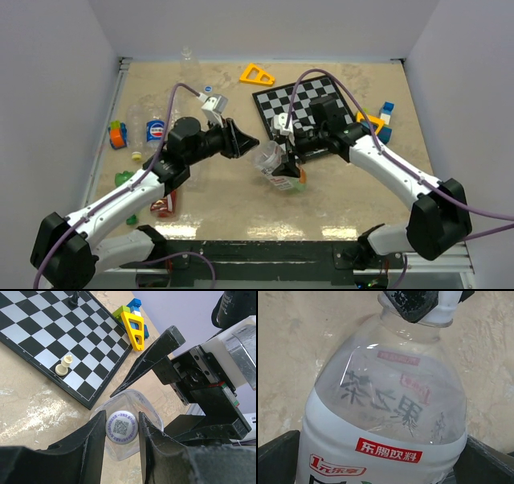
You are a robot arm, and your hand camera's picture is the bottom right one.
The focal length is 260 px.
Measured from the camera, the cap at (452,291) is 3.7 in away.
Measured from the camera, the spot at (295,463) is 5.4 in away.
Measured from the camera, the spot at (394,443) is 4.0 in away.
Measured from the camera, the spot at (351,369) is 4.1 in away.
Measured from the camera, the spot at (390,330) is 4.1 in away.
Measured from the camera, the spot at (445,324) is 3.9 in away.
